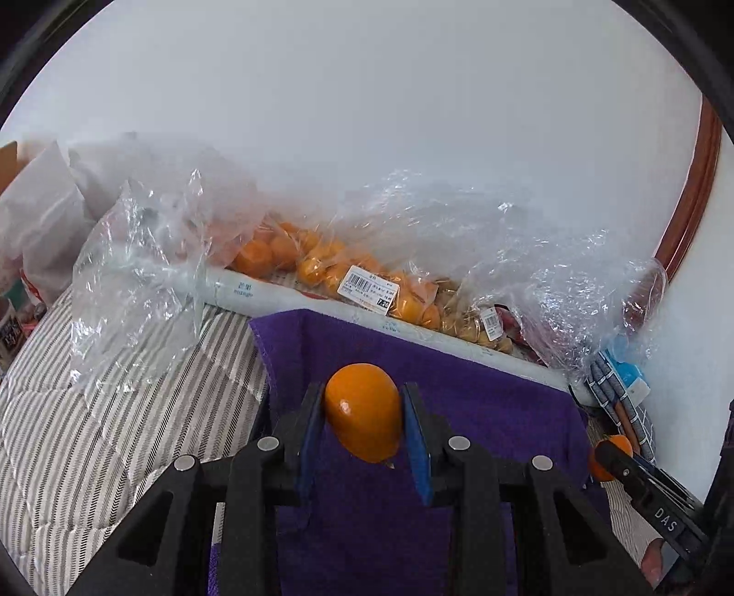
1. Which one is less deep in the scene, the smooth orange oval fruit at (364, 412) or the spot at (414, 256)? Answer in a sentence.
Out of the smooth orange oval fruit at (364, 412) and the spot at (414, 256), closest to the camera is the smooth orange oval fruit at (364, 412).
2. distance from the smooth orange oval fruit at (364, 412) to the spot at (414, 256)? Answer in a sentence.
A string stretched from the smooth orange oval fruit at (364, 412) to the spot at (414, 256) would measure 258 millimeters.
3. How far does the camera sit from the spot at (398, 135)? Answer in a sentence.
The camera sees the spot at (398, 135) at a depth of 282 millimeters.
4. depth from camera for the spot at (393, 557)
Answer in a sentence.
The spot at (393, 557) appears at a camera distance of 126 millimeters.
